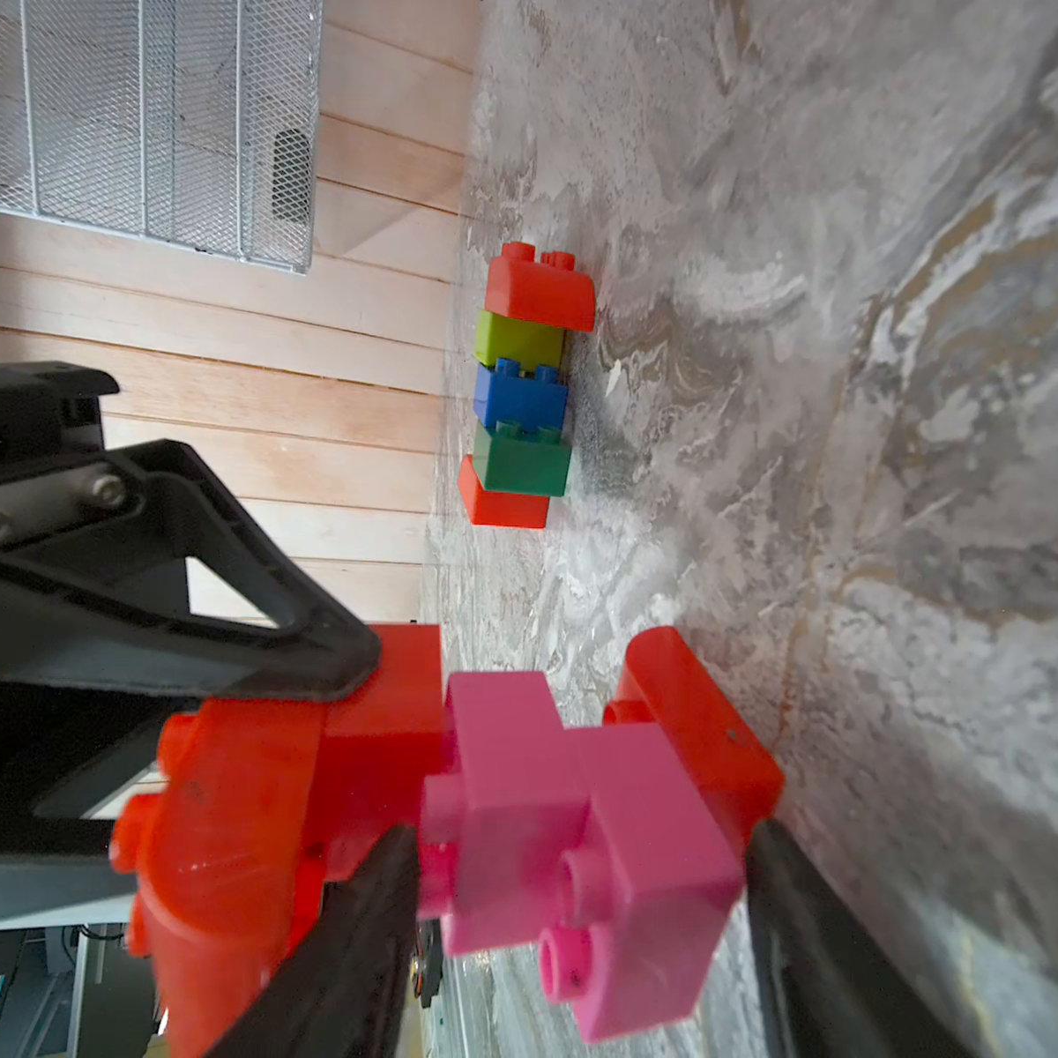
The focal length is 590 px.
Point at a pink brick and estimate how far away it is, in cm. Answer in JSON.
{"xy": [654, 875], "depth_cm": 8.3}
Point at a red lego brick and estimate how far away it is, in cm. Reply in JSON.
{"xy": [537, 292], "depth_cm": 20.8}
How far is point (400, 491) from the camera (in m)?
0.701
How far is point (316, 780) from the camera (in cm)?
9.6
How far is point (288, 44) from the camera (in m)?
0.480
